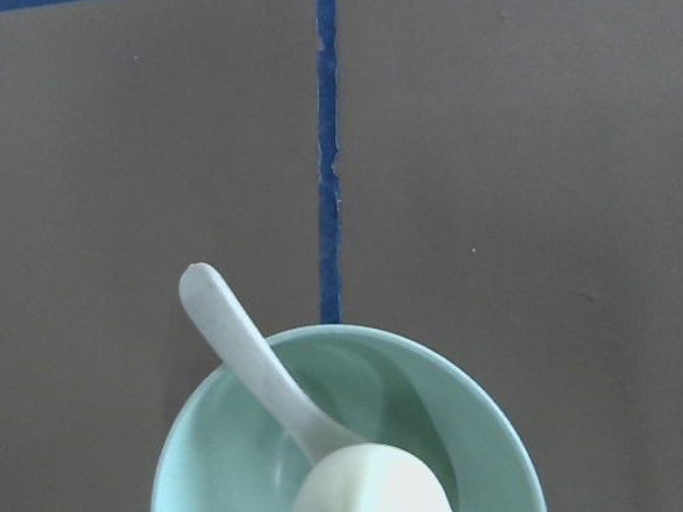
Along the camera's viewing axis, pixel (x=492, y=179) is 27.4 cm out.
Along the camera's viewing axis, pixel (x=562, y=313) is 26.4 cm out.
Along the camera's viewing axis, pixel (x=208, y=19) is 30.8 cm out.
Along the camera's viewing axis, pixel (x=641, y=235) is 26.1 cm out.
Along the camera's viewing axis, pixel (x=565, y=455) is 25.9 cm out.
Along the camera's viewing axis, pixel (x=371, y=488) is 19.0 cm out.
